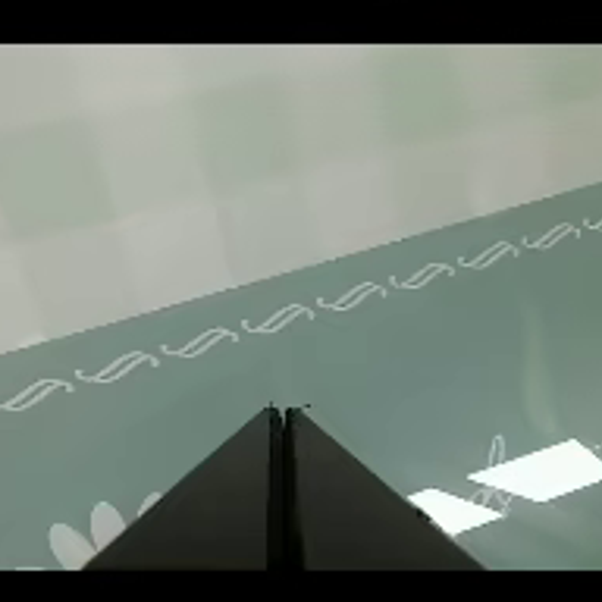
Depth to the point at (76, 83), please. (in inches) Estimated at 11.2 in.
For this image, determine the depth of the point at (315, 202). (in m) Looks like 0.324 m.
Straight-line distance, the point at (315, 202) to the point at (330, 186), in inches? The distance is about 0.4 in.
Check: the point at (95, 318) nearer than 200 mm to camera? Nope
